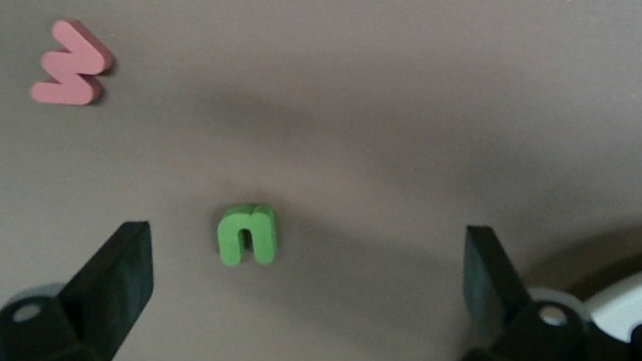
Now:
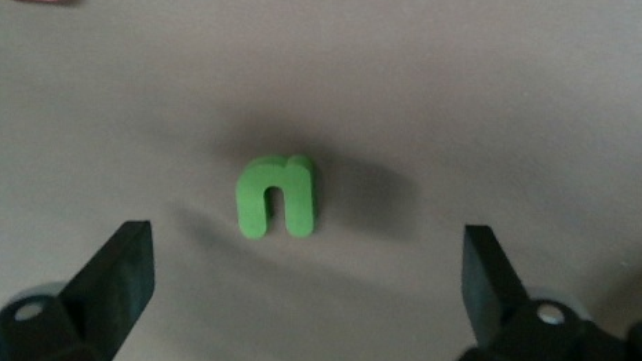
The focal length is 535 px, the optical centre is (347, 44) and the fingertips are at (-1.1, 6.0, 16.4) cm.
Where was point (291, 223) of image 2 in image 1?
[258, 254]
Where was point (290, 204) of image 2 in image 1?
[256, 241]
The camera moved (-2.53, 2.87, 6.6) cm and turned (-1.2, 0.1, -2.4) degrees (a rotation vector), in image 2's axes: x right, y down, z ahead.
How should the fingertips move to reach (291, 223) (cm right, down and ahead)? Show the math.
Same point in image 1: (258, 254)
Lens distortion: small
Corrected for the turn = (258, 254) rotated by (1.2, -0.1, 2.4) degrees = (249, 237)
Parallax in x = 249 - 291 = -42 px
Pixels from centre = 249 - 347 = -98 px
Depth = (focal length · move right - pixels from centre · move ahead) / parallax = (535 · (-2.53) - (-98) · 6.6) / (-42) = (-1353.55 - (-646.8)) / (-42) = -706.75 / (-42) = 16.8 cm
Right of the camera = (x - centre x) · depth / focal length = (291 - 347) · 16.8 / 535 = -1.8 cm
Down from the camera = (y - centre y) · depth / focal length = (223 - 44) · 16.8 / 535 = 5.6 cm
Offset = (right, down, depth) - fingertips = (-1.8, 5.6, 16.8) - (-1.1, 6.0, 16.4) = (-0.7, -0.4, 0.4) cm
Is that point where the fingertips would close? yes
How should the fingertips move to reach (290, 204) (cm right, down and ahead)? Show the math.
Same point in image 1: (256, 241)
Lens distortion: small
Corrected for the turn = (256, 241) rotated by (1.2, -0.1, 2.4) degrees = (248, 224)
Parallax in x = 248 - 290 = -42 px
Pixels from centre = 248 - 347 = -99 px
Depth = (focal length · move right - pixels from centre · move ahead) / parallax = (535 · (-2.53) - (-99) · 6.6) / (-42) = (-1353.55 - (-653.4)) / (-42) = -700.15 / (-42) = 16.7 cm
Right of the camera = (x - centre x) · depth / focal length = (290 - 347) · 16.7 / 535 = -1.8 cm
Down from the camera = (y - centre y) · depth / focal length = (204 - 44) · 16.7 / 535 = 5.0 cm
Offset = (right, down, depth) - fingertips = (-1.8, 5.0, 16.7) - (-1.1, 6.0, 16.4) = (-0.7, -1.0, 0.3) cm
Is that point where the fingertips would close? yes
